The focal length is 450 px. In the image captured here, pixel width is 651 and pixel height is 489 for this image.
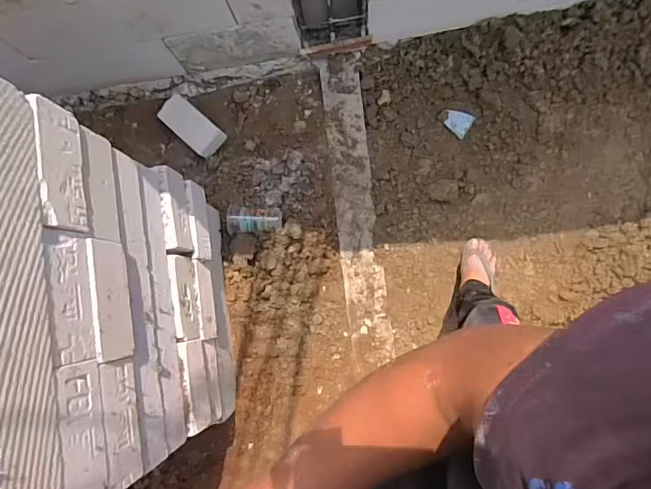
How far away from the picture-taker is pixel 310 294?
128.4 centimetres

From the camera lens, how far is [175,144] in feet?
4.508

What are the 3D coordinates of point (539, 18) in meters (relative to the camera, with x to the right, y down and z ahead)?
(0.600, -0.635, 1.270)

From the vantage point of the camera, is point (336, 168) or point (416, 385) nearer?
point (416, 385)

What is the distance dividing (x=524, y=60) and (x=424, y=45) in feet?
0.903

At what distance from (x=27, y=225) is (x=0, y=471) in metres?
0.289

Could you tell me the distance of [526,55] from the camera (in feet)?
4.034

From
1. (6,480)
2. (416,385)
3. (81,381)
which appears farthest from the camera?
(81,381)

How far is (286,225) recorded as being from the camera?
128.8 cm

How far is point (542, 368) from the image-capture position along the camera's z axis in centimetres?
21.7

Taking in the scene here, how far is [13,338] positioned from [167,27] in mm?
876

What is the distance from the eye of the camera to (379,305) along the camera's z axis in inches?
51.34

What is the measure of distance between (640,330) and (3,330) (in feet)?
1.995

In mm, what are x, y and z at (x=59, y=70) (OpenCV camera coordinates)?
(-752, -492, 1259)

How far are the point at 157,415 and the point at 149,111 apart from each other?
3.063 feet

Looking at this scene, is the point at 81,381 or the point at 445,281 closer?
the point at 81,381

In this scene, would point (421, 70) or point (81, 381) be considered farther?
point (421, 70)

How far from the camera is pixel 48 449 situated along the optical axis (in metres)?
0.552

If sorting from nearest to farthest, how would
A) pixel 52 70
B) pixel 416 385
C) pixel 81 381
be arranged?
pixel 416 385, pixel 81 381, pixel 52 70

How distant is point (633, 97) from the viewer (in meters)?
1.257

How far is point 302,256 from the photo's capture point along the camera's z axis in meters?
1.313

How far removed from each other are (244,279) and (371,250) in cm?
37.8

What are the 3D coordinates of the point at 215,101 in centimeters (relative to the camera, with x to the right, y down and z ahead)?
(-33.8, -44.0, 138.3)
